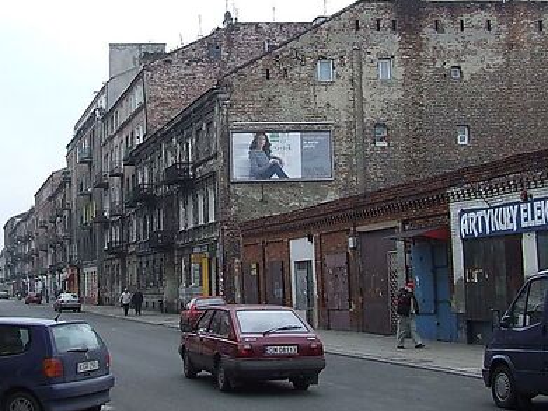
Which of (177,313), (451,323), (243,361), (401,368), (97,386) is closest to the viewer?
(97,386)

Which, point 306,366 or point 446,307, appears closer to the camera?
point 306,366

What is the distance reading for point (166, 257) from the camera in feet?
192

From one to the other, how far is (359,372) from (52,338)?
9.00 meters

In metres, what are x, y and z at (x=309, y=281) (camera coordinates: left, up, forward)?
(-1.34, -2.91, 36.96)

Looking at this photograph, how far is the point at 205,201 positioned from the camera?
161 ft

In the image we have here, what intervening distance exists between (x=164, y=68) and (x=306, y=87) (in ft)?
59.5

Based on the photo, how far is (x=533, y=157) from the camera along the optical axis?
75.0 ft

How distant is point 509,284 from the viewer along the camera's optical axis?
79.2 ft

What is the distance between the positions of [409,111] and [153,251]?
22.4 m

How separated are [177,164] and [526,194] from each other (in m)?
30.5

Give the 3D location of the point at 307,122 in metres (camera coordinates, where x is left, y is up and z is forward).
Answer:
(-1.55, 3.83, 44.31)

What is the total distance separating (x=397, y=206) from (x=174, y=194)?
1090 inches

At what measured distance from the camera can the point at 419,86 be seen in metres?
45.2

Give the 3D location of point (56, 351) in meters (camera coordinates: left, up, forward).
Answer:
(2.80, -1.88, 12.22)

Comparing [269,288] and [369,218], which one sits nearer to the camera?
[369,218]

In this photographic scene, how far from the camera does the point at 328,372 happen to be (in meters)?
19.8

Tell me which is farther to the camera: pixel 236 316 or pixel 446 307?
pixel 446 307

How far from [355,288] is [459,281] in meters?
6.83

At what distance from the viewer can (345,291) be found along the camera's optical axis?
3365 centimetres

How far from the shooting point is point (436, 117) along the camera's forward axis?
45343mm

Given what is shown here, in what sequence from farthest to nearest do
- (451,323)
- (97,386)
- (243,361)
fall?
(451,323) > (243,361) > (97,386)

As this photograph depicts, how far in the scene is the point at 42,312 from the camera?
222 feet
